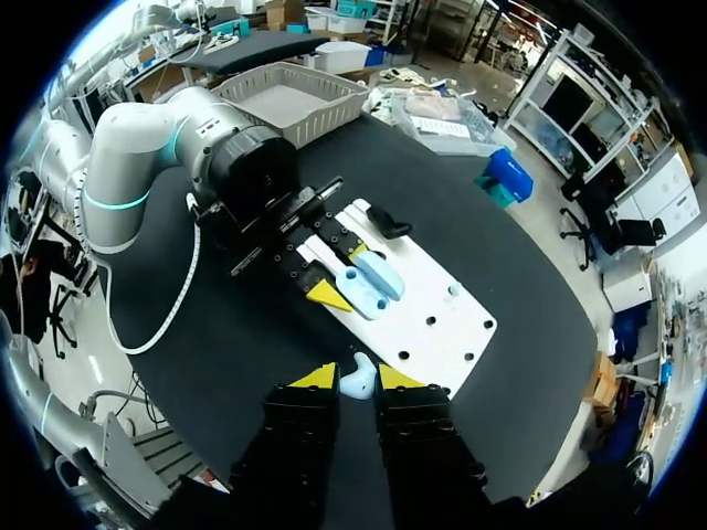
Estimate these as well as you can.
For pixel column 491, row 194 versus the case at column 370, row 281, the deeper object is pixel column 491, row 194.
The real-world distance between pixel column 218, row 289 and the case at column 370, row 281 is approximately 9.2 inches.
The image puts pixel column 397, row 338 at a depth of 11.5 inches.
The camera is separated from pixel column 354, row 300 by 7.1 inches.
